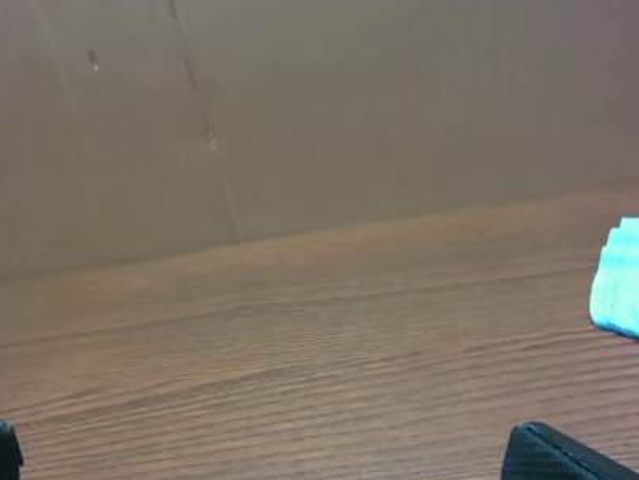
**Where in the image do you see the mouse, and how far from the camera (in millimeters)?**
This photo doesn't show any mouse.

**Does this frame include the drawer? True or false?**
False.

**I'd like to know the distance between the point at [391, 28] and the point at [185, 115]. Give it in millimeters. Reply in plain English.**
Taking depth into account, the point at [391, 28] and the point at [185, 115] are 233 millimetres apart.

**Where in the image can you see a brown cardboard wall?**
[266, 99]

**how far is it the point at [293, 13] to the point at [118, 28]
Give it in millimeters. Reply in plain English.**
The 3D distance between the point at [293, 13] and the point at [118, 28] comes to 181 millimetres.

